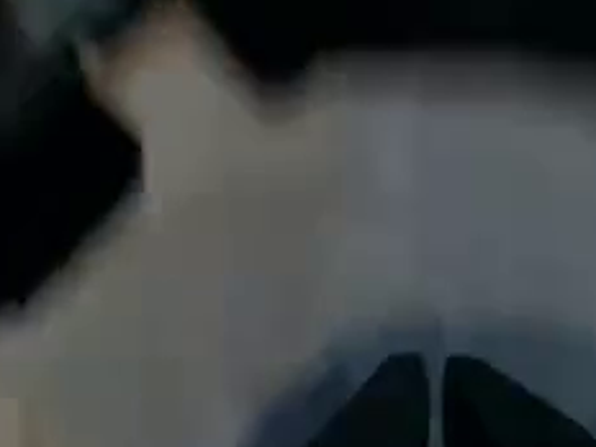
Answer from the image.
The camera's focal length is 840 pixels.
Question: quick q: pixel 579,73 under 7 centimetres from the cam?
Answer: no

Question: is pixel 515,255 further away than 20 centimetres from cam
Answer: yes

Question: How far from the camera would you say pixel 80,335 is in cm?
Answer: about 28.7 centimetres

